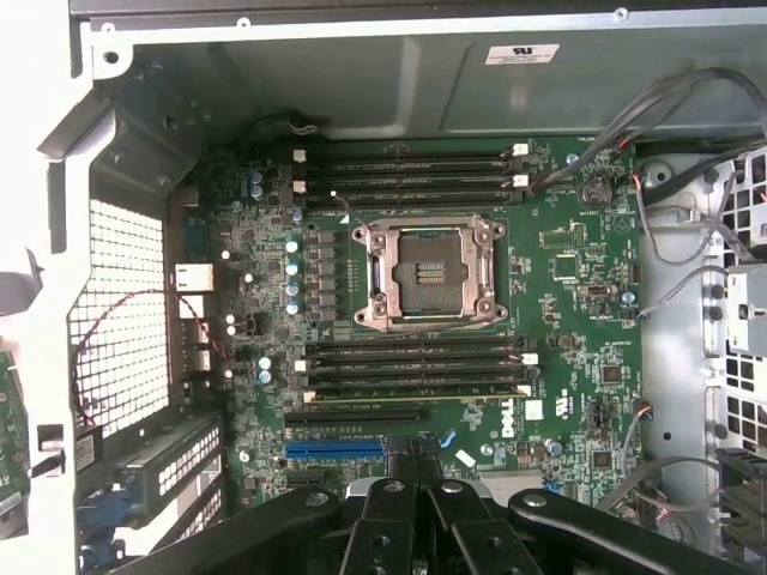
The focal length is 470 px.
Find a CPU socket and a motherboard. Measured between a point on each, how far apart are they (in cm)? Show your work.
CPU socket: pixel (429, 264), depth: about 32.1 cm
Motherboard: pixel (400, 292), depth: about 32.1 cm
Gap in the image plane: about 2.8 cm
Depth gap = 32.1 - 32.1 = 0.0 cm
Distance = sqrt(gap in the image plane^2 + depth gap^2) = sqrt(2.8^2 + 0.0^2) = 2.8 cm
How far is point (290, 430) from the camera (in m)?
0.324
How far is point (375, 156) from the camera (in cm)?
32.2
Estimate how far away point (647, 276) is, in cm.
33.3
